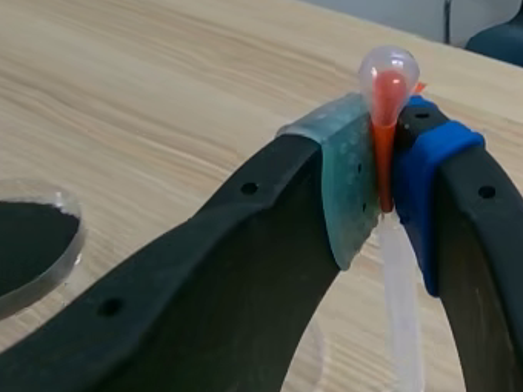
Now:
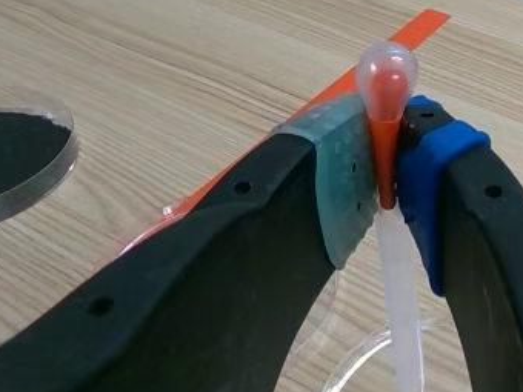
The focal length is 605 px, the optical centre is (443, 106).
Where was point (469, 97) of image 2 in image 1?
hidden
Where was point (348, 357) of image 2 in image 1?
out of view
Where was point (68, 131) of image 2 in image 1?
[76, 219]
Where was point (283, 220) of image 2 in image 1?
on the gripper
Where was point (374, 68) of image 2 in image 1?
moved
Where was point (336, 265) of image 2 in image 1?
on the gripper
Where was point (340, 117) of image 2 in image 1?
on the gripper
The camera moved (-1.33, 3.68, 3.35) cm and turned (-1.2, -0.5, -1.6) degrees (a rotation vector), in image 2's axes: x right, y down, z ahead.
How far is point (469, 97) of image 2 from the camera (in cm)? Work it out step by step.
Same point in image 1: hidden, so can't triangulate
Depth by eye: about 35.1 cm
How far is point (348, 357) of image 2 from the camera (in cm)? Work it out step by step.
Same point in image 1: out of view, so can't triangulate
Depth by eye: about 21.5 cm
